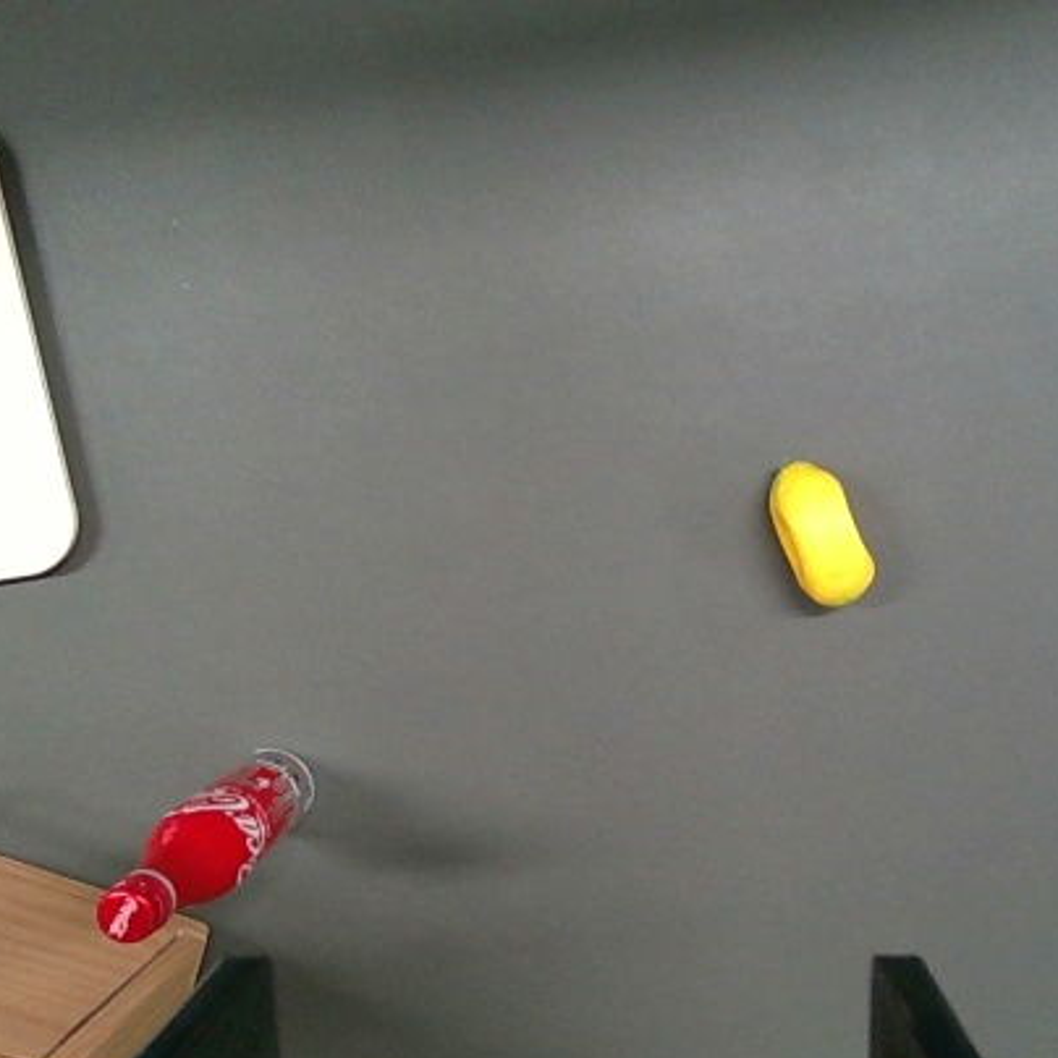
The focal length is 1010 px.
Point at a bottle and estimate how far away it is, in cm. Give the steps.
Position in the image: (221, 831)
Opposite edges: (168, 813), (239, 883)
Size in the image = √((239 - 168)² + (883 - 813)²) = 100 px
Actual size ≈ 5.3 cm
Depth = focal length · actual size / size in the image = 1010 · 5.3 / 100 = 53.5 cm
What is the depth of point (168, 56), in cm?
56.9
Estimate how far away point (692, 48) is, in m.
0.569
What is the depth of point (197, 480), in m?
0.607
